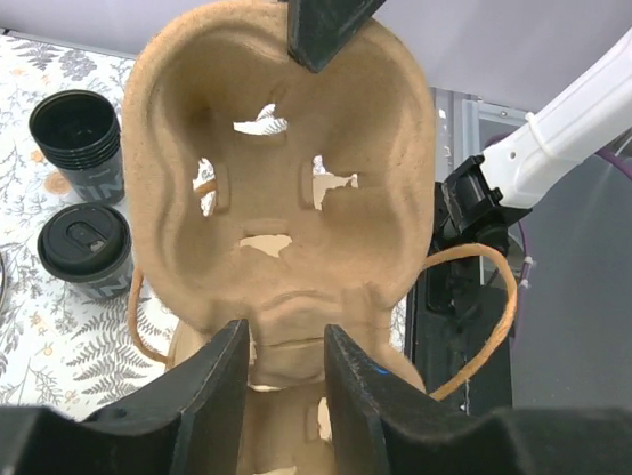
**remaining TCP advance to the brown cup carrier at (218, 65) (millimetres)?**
~61 millimetres.

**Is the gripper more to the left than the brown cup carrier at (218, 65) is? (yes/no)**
No.

